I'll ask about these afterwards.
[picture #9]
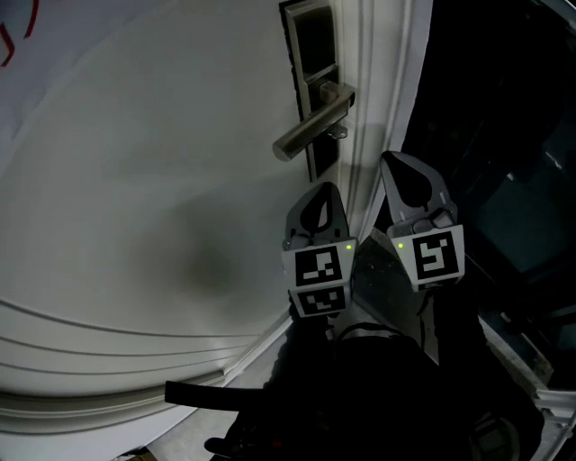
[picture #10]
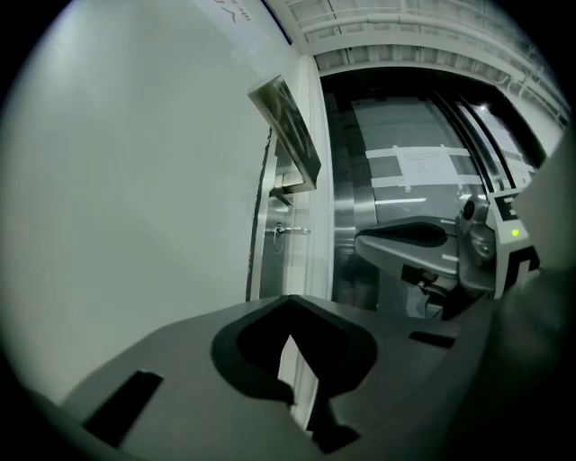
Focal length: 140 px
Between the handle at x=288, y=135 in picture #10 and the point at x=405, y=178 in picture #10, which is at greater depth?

the point at x=405, y=178 in picture #10

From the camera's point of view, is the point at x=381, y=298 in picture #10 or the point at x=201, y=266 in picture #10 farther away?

the point at x=381, y=298 in picture #10

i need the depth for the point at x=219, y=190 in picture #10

4.3 inches

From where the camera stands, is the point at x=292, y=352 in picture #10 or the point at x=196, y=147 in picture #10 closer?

the point at x=196, y=147 in picture #10

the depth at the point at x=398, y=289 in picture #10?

17.7 inches

